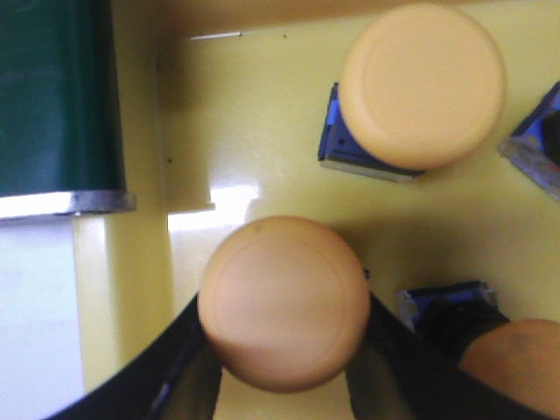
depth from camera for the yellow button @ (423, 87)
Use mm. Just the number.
102
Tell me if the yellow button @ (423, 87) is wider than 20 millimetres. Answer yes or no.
yes
